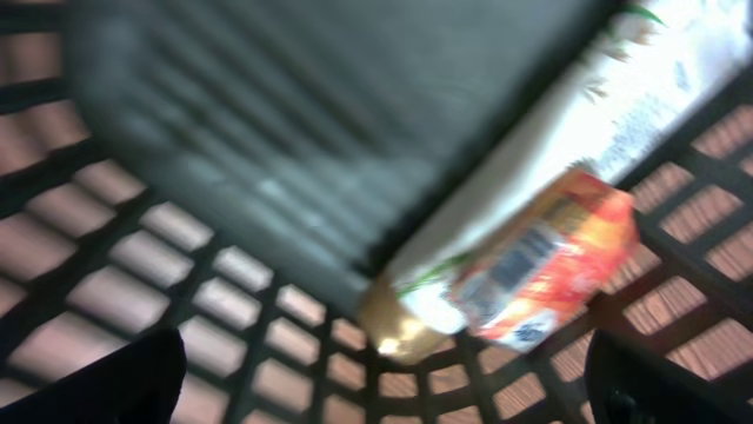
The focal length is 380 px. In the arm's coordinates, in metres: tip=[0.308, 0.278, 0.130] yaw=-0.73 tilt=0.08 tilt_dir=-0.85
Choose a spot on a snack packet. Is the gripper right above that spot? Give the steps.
Snack packet: pixel (550, 258)
Spot straight below the gripper: (359, 182)
Gap right in the image ≈ 0.067 m
Gap up in the image ≈ -0.003 m
Image right, in the arm's axes = (cos(yaw), sin(yaw)) = (cos(-0.73), sin(-0.73)) = (0.745, -0.667)
Image up, in the arm's axes = (-sin(yaw), cos(yaw)) = (0.667, 0.745)
Move = gap right · image right + gap up · image up = 0.067 · (0.745, -0.667) + (-0.003) · (0.667, 0.745) = (0.048, -0.047) m
Target = tip + move = (0.308, 0.278) + (0.048, -0.047) = (0.356, 0.231) m
Distance to move = √(0.048² + (-0.047)²) = 0.067 m
Lined up (within 0.02 m)? 0.067 ≥ 0.02, so no
